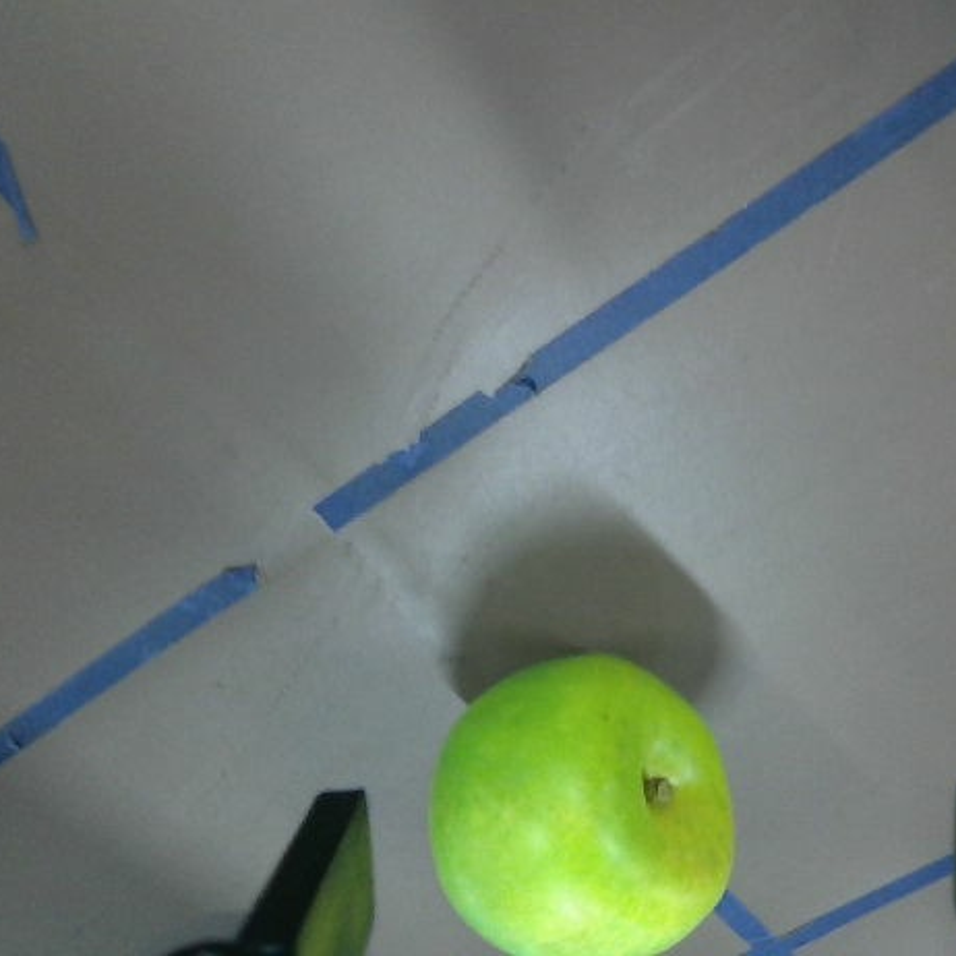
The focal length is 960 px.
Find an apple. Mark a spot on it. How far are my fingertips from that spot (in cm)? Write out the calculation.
Where the fingertips would meet: at (656, 806), depth ≈ 16.0 cm
Apple: at (578, 799), depth ≈ 23.5 cm
Forward = object depth - fingertip depth = 23.5 - 16.0 = 7.5 cm
Right of the fingertips ≈ -1.4 cm
Down from the fingertips ≈ 2.5 cm
Total distance = √(forward² + right² + down²) = √(7.5² + (-1.4)² + 2.5²) = 8.0 cm
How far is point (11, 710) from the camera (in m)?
0.29
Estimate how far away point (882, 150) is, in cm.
22.6
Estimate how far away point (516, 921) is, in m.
0.24
